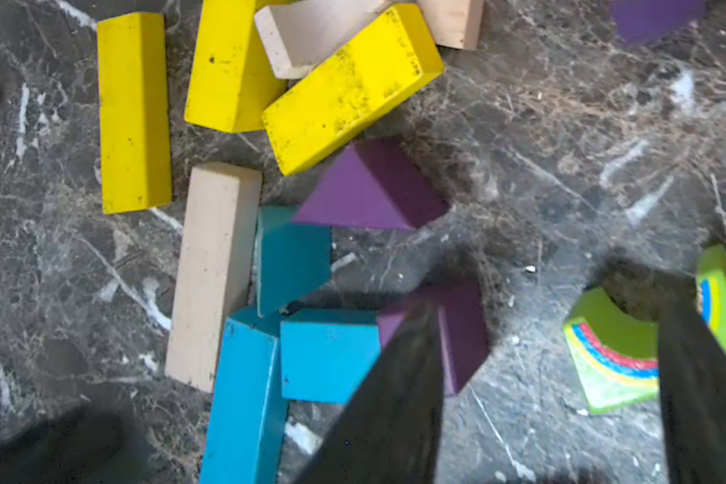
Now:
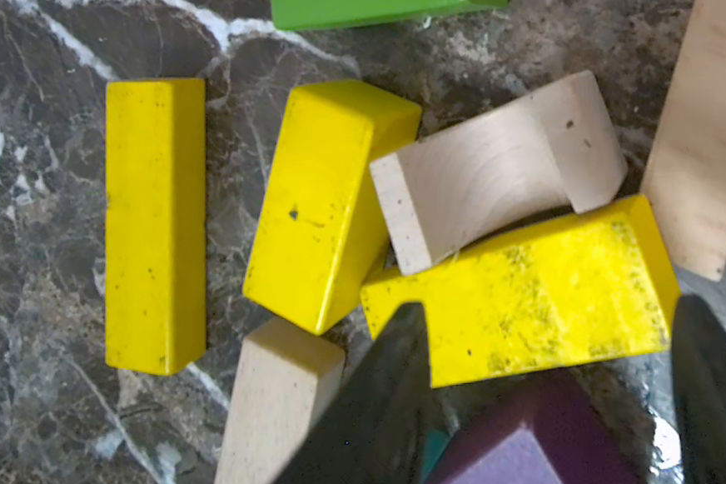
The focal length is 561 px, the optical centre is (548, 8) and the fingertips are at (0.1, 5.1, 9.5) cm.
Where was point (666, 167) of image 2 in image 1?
out of view
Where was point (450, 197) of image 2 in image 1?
[308, 34]
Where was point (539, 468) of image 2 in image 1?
[363, 176]
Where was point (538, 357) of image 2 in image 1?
[359, 111]
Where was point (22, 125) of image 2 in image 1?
[41, 78]
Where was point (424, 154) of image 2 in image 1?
[289, 10]
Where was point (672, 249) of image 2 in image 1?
[435, 34]
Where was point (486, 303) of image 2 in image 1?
[330, 89]
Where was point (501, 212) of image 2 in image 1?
[342, 41]
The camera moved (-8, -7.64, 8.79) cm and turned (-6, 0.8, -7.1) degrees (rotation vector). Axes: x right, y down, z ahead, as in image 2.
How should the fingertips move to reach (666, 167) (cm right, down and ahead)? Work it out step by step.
In image 1: out of view, so can't triangulate
Depth: about 14.2 cm
Right of the camera: about 3.0 cm
Down from the camera: about 3.7 cm
Offset = (right, down, depth) - fingertips = (3.0, 3.7, 14.2) - (0.1, 5.1, 9.5) = (2.9, -1.4, 4.7) cm
Is that point where the fingertips would close? no
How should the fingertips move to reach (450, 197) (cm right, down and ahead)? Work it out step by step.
In image 1: (308, 34)
Lens distortion: small
Without the rotation = (308, 34) rotated by (6, -0.8, 7.1) degrees = (300, -55)
Shift in y = -55 - 197 = -252 px
Pixels from centre = -55 - 8 = -63 px
Depth = (focal length * move down - pixels from centre * move ahead) / shift = (561 * (-7.64) - (-63) * 8.79) / (-252) = (-4286.04 - (-553.77)) / (-252) = -3732.27 / (-252) = 14.8 cm
Right of the camera: about -2.6 cm
Down from the camera: about 4.6 cm
Offset = (right, down, depth) - fingertips = (-2.6, 4.6, 14.8) - (0.1, 5.1, 9.5) = (-2.7, -0.5, 5.3) cm
Is that point where the fingertips would close? no
